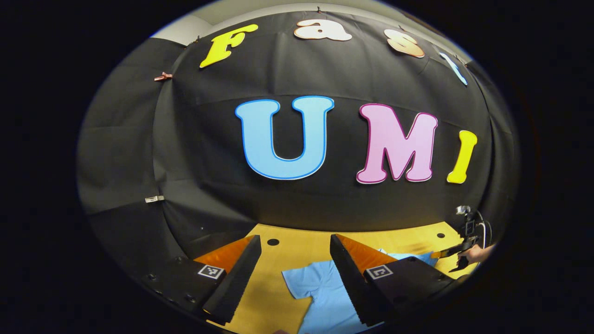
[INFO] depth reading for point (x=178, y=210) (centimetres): 50.2
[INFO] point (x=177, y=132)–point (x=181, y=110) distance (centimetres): 12.7
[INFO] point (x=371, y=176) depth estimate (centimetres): 48.8
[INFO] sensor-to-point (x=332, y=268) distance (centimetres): 41.0
